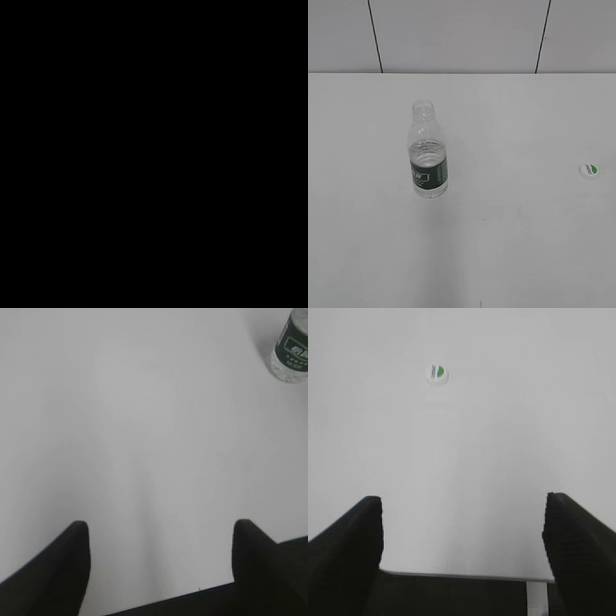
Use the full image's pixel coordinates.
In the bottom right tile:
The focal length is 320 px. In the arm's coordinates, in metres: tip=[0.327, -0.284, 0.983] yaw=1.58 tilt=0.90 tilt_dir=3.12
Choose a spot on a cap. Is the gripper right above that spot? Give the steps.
Cap: at (437, 372)
Going straight down, the gripper lands at: (454, 577)
Gap right in the picture ≈ -0.022 m
Gap up in the picture ≈ 0.255 m
Picture right, in the arm's axes = (cos(yaw), sin(yaw)) = (cos(1.58), sin(1.58)) = (-0.009, 1.000)
Picture up, in the arm's axes = (-sin(yaw), cos(yaw)) = (-1.000, -0.009)
Move = gap right × picture right + gap up × picture up = -0.022 × (-0.009, 1.000) + 0.255 × (-1.000, -0.009) = (-0.255, -0.024) m
Goal = tip + move = (0.327, -0.284) + (-0.255, -0.024) = (0.072, -0.308) m
Distance to move = √((-0.255)² + (-0.024)²) = 0.256 m
Lined up (within 0.02 m)? 0.256 ≥ 0.02, so no
